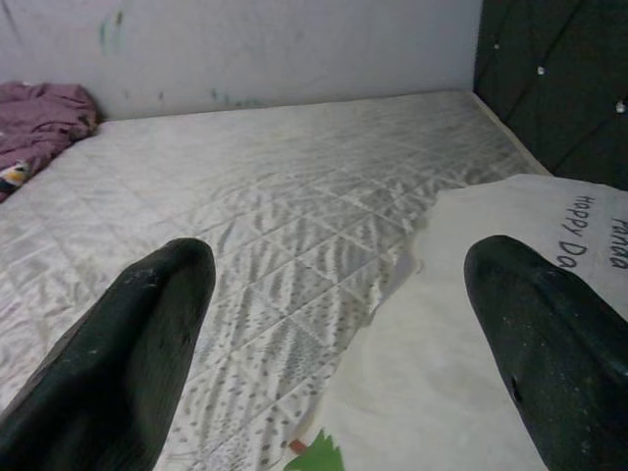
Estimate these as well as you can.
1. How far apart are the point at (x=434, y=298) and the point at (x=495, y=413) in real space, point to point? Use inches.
Around 5 in
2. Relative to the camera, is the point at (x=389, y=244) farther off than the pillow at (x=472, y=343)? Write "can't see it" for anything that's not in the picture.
Yep
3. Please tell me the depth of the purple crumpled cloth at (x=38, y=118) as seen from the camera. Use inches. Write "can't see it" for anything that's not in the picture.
Around 47 in
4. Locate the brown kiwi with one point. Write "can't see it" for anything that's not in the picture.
can't see it
